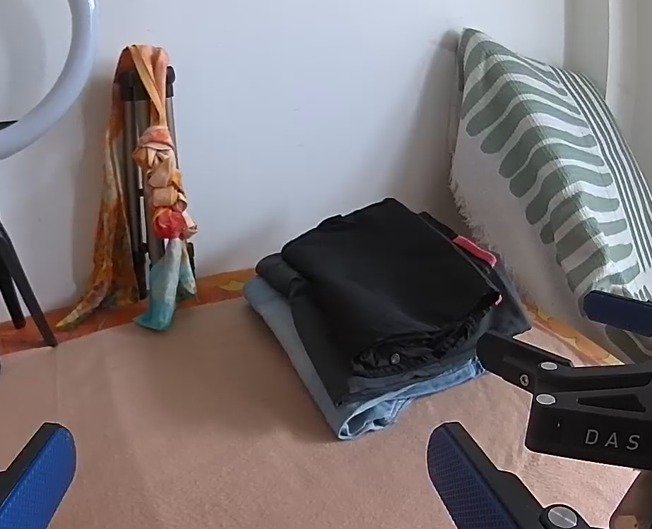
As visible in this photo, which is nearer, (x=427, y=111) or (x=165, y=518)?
(x=165, y=518)

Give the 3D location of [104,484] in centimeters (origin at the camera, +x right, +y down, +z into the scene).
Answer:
(-16.7, 17.1, 27.2)

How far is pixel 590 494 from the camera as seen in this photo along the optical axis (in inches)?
11.76

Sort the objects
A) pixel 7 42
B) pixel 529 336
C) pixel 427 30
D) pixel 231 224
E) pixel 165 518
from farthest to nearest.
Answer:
pixel 427 30 → pixel 231 224 → pixel 529 336 → pixel 7 42 → pixel 165 518

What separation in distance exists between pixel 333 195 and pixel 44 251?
0.442 meters

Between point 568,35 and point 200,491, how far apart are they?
1.294 meters

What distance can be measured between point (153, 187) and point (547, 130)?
2.013 ft

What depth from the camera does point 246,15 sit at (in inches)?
19.92

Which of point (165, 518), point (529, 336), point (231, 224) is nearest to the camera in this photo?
point (165, 518)

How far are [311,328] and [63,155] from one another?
359 mm

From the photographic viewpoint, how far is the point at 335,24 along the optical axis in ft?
1.916

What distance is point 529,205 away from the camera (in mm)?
671

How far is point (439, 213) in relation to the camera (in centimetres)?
86.3

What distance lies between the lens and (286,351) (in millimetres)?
436

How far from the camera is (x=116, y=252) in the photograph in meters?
0.494

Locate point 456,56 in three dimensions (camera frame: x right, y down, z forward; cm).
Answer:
(25.9, -39.3, 73.1)

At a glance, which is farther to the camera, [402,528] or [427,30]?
[427,30]

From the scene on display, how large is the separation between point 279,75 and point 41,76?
1.039ft

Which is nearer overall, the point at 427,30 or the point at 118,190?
the point at 118,190

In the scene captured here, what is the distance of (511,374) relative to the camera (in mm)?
171

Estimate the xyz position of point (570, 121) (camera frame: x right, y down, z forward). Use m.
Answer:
(0.488, -0.283, 0.724)

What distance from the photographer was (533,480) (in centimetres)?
31.7

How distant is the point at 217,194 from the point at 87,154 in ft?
0.624
